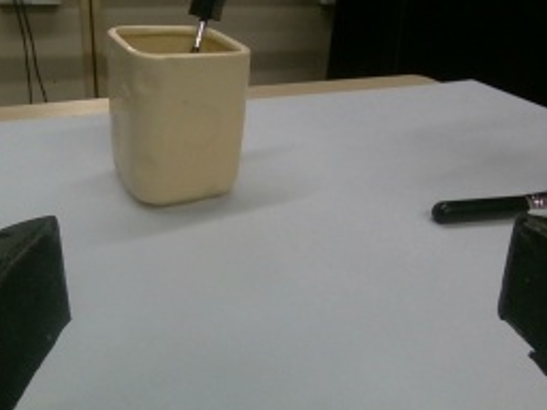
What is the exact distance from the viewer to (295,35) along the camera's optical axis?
1.84m

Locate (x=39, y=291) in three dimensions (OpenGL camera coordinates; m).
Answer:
(-0.042, -0.015, -0.080)

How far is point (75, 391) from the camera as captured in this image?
196mm

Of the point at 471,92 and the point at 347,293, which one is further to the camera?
the point at 471,92

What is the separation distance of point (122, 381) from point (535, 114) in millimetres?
620

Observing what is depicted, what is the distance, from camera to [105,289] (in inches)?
9.88

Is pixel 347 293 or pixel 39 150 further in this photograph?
pixel 39 150

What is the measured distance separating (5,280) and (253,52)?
180.5 cm

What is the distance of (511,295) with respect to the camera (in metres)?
0.09

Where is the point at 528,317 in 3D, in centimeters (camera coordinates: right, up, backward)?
(4.6, -2.1, -8.8)

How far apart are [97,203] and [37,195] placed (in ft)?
0.14

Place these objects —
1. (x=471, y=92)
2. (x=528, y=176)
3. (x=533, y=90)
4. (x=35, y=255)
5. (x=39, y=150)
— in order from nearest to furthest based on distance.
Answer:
(x=35, y=255)
(x=39, y=150)
(x=528, y=176)
(x=471, y=92)
(x=533, y=90)

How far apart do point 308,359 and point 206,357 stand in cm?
5.0

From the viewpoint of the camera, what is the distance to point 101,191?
1.095 feet

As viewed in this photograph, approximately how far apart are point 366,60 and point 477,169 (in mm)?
1192

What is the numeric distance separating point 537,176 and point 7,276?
1.604 feet

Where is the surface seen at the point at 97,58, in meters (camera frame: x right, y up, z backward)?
(-0.565, 0.469, -1.436)

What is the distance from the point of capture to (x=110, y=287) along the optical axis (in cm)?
25.3

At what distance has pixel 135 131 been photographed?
0.961ft

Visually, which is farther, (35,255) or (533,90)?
(533,90)

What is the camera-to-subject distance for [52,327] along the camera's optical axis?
0.09 metres

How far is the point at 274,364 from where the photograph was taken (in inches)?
8.88

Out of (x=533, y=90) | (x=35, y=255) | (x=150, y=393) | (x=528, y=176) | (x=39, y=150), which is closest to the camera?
(x=35, y=255)
